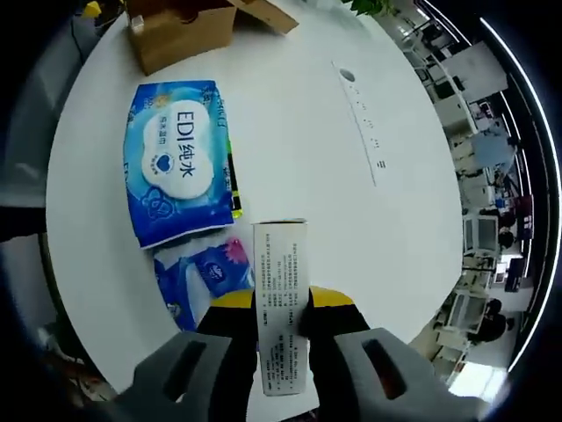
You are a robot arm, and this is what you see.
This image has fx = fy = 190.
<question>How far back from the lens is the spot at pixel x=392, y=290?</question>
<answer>293 mm</answer>
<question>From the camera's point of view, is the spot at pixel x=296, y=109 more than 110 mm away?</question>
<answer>yes</answer>
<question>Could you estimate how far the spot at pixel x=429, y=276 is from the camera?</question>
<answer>356 mm</answer>
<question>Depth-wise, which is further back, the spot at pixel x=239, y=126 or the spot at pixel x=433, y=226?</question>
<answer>the spot at pixel x=433, y=226</answer>
